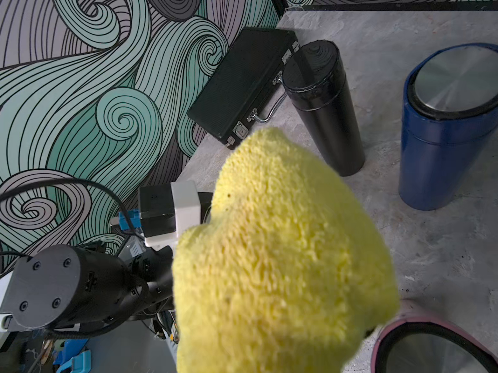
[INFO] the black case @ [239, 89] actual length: 30 cm
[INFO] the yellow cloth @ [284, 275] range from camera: 5 cm
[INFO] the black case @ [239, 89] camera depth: 54 cm
